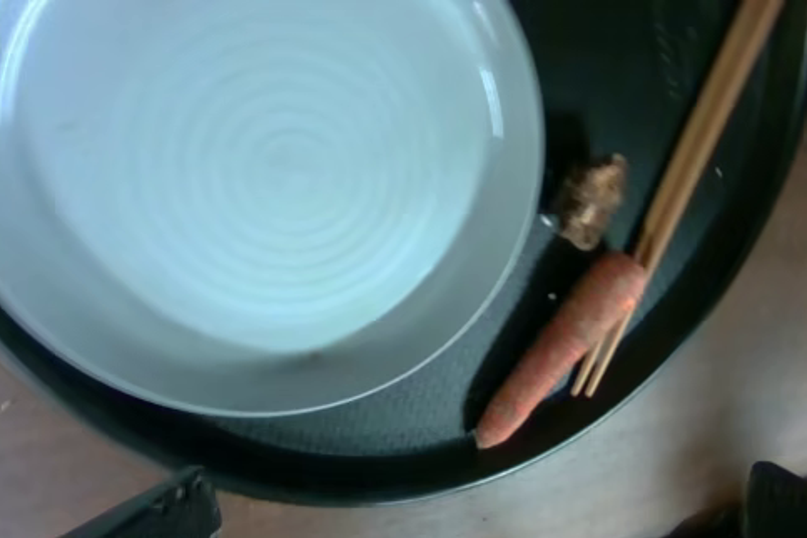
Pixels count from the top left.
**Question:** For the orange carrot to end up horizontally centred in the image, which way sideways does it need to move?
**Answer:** Left

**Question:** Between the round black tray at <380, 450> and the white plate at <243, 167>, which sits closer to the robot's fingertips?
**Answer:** The white plate

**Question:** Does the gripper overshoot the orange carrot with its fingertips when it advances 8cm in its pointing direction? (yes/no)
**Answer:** No

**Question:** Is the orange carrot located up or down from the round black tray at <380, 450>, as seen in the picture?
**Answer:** Up

